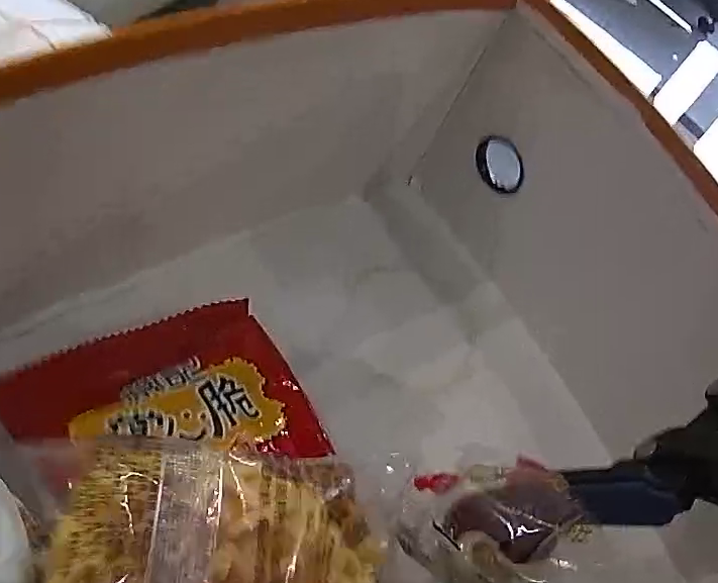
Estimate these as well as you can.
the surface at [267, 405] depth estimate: 22.0 cm
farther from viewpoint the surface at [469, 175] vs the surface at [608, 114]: The surface at [469, 175]
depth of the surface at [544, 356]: 30.4 cm
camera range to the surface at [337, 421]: 25.5 cm
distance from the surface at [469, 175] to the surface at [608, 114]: 7.2 cm
